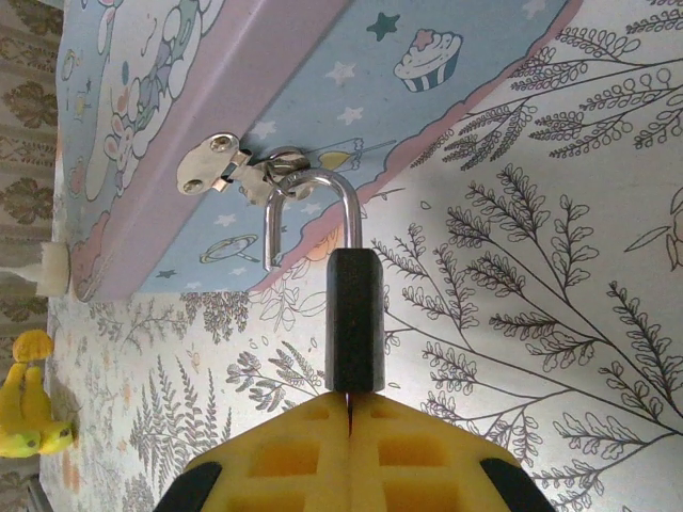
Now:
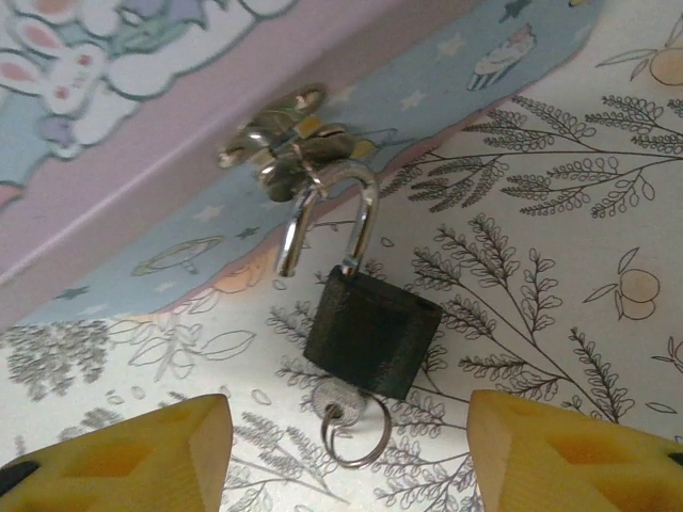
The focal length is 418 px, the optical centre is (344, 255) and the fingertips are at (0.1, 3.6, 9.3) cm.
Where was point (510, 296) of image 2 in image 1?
[540, 249]
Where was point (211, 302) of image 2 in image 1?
[305, 269]
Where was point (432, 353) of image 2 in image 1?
[465, 311]
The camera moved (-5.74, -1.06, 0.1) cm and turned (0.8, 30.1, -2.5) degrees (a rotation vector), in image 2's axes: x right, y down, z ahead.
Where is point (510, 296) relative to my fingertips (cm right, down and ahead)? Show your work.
In image 1: (540, 249)
Lens distortion: small
Corrected for the turn = (540, 249) rotated by (-0.8, -30.1, 2.5) degrees = (308, 258)
Disparity in x = 308 - 510 = -202 px
Pixels from centre = 308 - 344 = -36 px
Depth = (focal length · move right - pixels from centre · move ahead) / disparity = (418 · (-5.74) - (-36) · 0.1) / (-202) = (-2399.32 - (-3.6)) / (-202) = -2395.72 / (-202) = 11.9 cm
Right of the camera = (x - centre x) · depth / focal length = (510 - 344) · 11.9 / 418 = 4.7 cm
Down from the camera = (y - centre y) · depth / focal length = (296 - 255) · 11.9 / 418 = 1.2 cm
Offset = (right, down, depth) - fingertips = (4.7, 1.2, 11.9) - (0.1, 3.6, 9.3) = (4.6, -2.4, 2.6) cm
Between the fingers? no
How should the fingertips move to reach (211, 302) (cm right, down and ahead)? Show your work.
In image 1: (305, 269)
Lens distortion: small
Corrected for the turn = (305, 269) rotated by (-0.8, -30.1, 2.5) degrees = (46, 271)
Disparity in x = 46 - 211 = -165 px
Pixels from centre = 46 - 344 = -298 px
Depth = (focal length · move right - pixels from centre · move ahead) / disparity = (418 · (-5.74) - (-298) · 0.1) / (-165) = (-2399.32 - (-29.8)) / (-165) = -2369.52 / (-165) = 14.4 cm
Right of the camera = (x - centre x) · depth / focal length = (211 - 344) · 14.4 / 418 = -4.6 cm
Down from the camera = (y - centre y) · depth / focal length = (302 - 255) · 14.4 / 418 = 1.6 cm
Offset = (right, down, depth) - fingertips = (-4.6, 1.6, 14.4) - (0.1, 3.6, 9.3) = (-4.7, -2.0, 5.1) cm
Between the fingers? no
